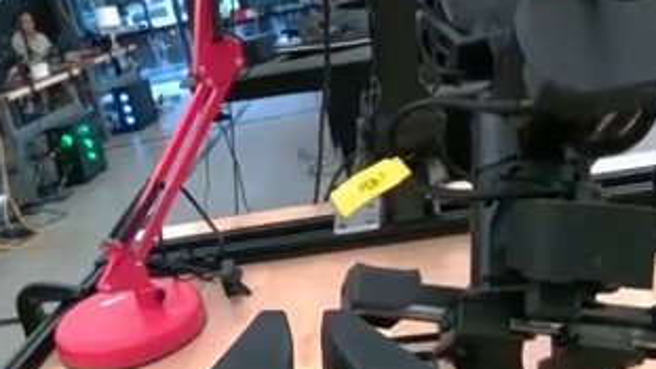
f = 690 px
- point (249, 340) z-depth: 3.6 inches.
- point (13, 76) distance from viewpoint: 164.1 inches.
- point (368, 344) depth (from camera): 3.6 inches.
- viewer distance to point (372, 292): 12.4 inches.
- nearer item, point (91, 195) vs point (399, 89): Point (399, 89).
